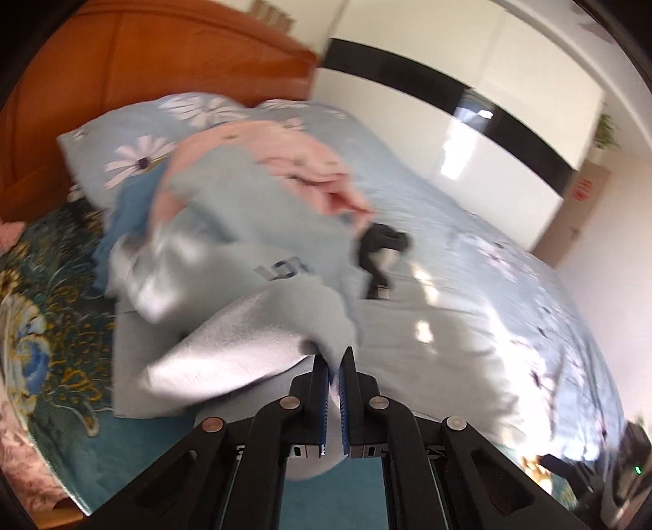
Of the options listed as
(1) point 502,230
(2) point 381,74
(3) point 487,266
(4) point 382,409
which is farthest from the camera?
(1) point 502,230

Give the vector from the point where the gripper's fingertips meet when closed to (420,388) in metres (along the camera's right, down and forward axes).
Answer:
(0.118, 0.097, 0.162)

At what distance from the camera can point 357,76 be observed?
1.283 m

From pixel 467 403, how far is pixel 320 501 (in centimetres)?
23.9

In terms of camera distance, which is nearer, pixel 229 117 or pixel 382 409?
pixel 382 409

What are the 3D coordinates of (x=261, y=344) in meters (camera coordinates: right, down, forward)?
(-0.031, 0.026, 0.108)

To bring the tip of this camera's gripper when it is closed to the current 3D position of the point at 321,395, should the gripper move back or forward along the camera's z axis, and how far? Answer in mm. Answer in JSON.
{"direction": "back", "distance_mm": 50}

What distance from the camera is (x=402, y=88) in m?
1.252

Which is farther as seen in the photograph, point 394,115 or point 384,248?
point 394,115

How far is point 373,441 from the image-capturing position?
61mm

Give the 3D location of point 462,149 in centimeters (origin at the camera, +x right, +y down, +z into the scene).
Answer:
(91.2, -95.5, 136.2)

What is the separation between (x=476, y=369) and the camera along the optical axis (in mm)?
348

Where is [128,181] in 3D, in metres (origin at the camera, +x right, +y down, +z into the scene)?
(-0.298, -0.156, 0.256)

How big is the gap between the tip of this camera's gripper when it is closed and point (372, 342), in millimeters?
209

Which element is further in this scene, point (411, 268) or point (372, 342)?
point (411, 268)

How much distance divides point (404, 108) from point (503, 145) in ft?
2.452

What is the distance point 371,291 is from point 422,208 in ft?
2.129

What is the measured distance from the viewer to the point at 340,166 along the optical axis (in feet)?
1.057

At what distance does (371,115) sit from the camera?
142.7cm

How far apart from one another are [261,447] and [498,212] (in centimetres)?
201.5

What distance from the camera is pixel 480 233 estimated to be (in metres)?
1.014

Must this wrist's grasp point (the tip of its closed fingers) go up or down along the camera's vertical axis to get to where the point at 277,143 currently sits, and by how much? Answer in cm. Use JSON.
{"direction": "up", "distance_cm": 20.2}

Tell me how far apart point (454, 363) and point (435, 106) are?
170.2 centimetres

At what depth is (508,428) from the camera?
270 millimetres

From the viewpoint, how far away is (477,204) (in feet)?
5.015

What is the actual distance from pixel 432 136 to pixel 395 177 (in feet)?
2.345

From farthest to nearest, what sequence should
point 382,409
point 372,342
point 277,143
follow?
point 372,342 > point 277,143 > point 382,409
